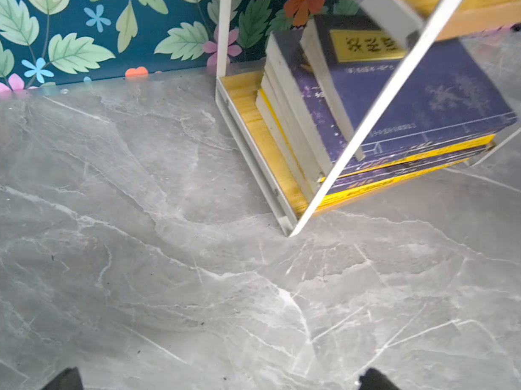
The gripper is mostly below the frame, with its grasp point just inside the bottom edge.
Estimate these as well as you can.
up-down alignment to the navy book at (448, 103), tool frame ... Up by 6.3 cm.
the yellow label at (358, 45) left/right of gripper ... Right.
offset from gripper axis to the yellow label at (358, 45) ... Right by 13.1 cm, then up by 10.9 cm.
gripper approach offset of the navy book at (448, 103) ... 22.4 cm.
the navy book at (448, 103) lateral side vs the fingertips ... Right.
